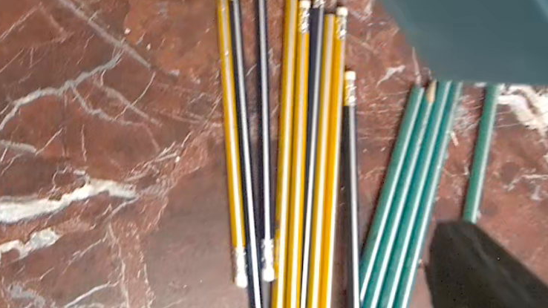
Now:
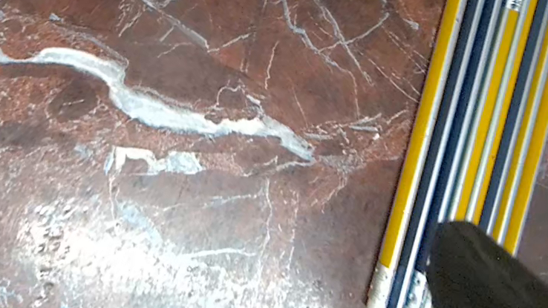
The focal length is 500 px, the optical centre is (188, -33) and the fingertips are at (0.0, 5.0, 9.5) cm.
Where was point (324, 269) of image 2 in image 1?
[174, 271]
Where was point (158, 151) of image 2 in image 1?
[23, 238]
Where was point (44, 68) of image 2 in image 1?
out of view
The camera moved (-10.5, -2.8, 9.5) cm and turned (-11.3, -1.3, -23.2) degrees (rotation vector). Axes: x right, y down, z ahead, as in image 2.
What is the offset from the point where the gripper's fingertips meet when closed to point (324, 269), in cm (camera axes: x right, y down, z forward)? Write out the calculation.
Match in image 1: (174, 271)
Lens distortion: small
Corrected for the turn = (174, 271) rotated by (11.3, 1.3, 23.2) degrees = (96, 126)
Disparity in x = 96 - 324 = -228 px
Pixels from centre = 96 - 188 = -92 px
Depth = (focal length · move right - pixels from centre · move ahead) / disparity = (500 · (-10.5) - (-92) · 9.5) / (-228) = (-5250 - (-874)) / (-228) = -4376 / (-228) = 19.2 cm
Right of the camera ≈ 5.2 cm
Down from the camera ≈ 10.9 cm
Offset = (right, down, depth) - fingertips = (5.2, 10.9, 19.2) - (0.0, 5.0, 9.5) = (5.2, 5.9, 9.7) cm
Would the fingertips close on that exact spot? no
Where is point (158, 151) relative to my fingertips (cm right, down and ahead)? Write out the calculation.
Match in image 1: (23, 238)
Lens distortion: small
Corrected for the turn = (23, 238) rotated by (11.3, 1.3, 23.2) degrees = (-22, 47)
Disparity in x = -22 - 158 = -180 px
Pixels from centre = -22 - 188 = -210 px
Depth = (focal length · move right - pixels from centre · move ahead) / disparity = (500 · (-10.5) - (-210) · 9.5) / (-180) = (-5250 - (-1995)) / (-180) = -3255 / (-180) = 18.1 cm
Right of the camera ≈ -1.1 cm
Down from the camera ≈ 6.2 cm
Offset = (right, down, depth) - fingertips = (-1.1, 6.2, 18.1) - (0.0, 5.0, 9.5) = (-1.1, 1.2, 8.6) cm
Would the fingertips close on that exact spot? no
